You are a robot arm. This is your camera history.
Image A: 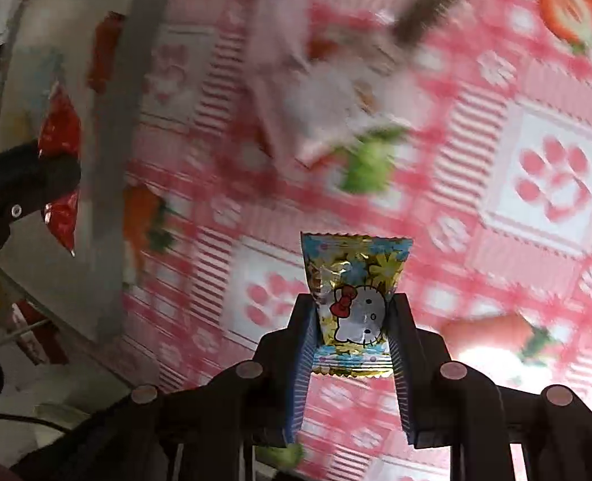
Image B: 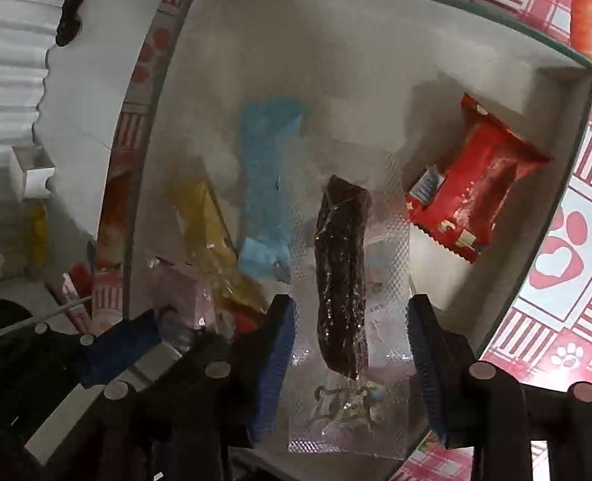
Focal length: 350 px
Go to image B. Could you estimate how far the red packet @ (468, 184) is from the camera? 12.5 centimeters
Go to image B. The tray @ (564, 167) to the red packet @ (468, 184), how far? 4.0 centimeters
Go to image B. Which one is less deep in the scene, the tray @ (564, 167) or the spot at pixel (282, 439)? the tray @ (564, 167)
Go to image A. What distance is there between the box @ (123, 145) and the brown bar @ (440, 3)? 23.6 centimeters
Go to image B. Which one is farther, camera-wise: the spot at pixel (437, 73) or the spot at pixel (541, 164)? the spot at pixel (437, 73)
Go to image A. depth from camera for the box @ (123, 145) 23.5 centimeters
